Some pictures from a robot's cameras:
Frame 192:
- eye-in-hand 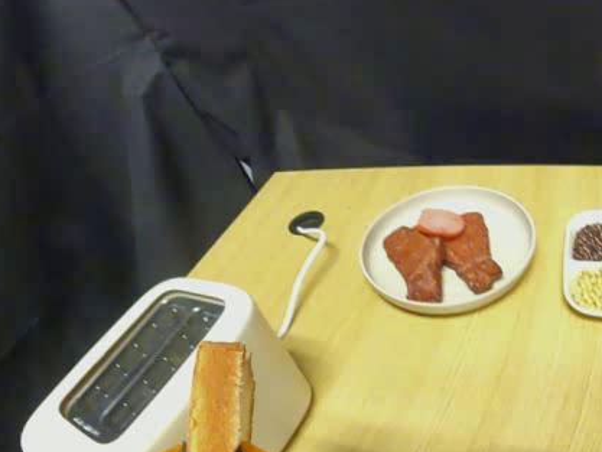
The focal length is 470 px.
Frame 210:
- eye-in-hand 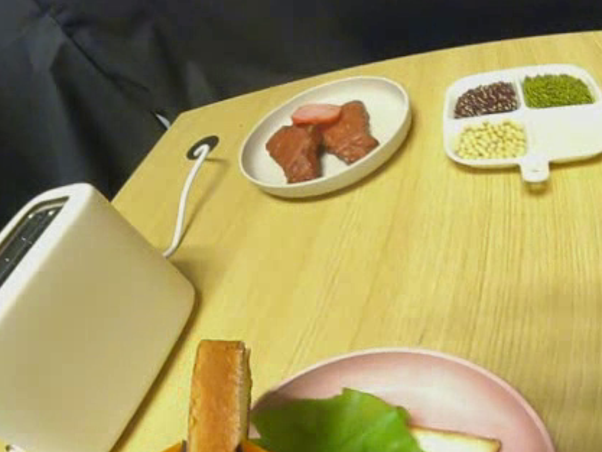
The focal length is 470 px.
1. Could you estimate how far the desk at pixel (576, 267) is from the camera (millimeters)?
277mm
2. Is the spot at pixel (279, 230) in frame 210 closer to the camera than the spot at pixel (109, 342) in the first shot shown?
No
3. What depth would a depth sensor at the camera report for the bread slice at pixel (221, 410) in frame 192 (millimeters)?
134mm
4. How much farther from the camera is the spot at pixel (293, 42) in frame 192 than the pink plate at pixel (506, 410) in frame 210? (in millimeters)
634mm
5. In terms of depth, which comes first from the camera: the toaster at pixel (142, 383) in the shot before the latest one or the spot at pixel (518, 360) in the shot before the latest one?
The toaster at pixel (142, 383) in the shot before the latest one
